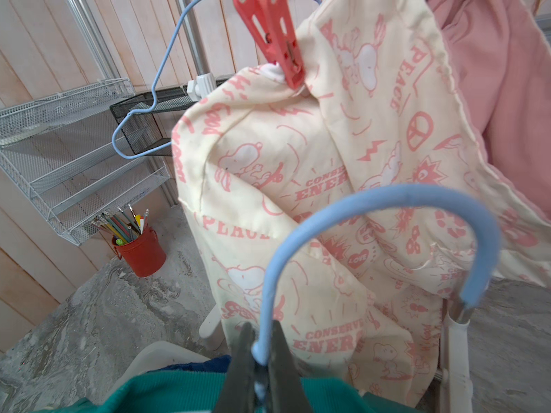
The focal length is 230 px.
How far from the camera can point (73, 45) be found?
0.596 metres

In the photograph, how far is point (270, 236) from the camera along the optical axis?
14.5 centimetres

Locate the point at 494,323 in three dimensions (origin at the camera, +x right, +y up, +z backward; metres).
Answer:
(0.359, -0.179, -0.404)

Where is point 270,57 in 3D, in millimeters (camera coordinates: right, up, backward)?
(-3, 79, -131)

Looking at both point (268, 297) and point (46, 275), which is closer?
point (268, 297)

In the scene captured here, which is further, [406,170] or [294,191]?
[406,170]

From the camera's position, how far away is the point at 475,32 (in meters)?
0.211

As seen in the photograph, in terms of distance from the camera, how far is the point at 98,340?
50.2 centimetres

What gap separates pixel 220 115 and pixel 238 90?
17 mm

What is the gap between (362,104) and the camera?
6.33 inches

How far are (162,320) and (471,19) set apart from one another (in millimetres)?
661

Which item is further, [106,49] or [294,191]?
[106,49]

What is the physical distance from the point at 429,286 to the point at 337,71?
33.9 centimetres

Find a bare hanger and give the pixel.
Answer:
[124, 154]

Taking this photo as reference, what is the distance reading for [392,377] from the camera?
1.053ft

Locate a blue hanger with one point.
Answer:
[375,199]

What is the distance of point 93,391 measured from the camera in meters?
0.422

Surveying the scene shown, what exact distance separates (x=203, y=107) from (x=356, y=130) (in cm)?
10.1

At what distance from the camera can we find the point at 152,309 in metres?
0.543
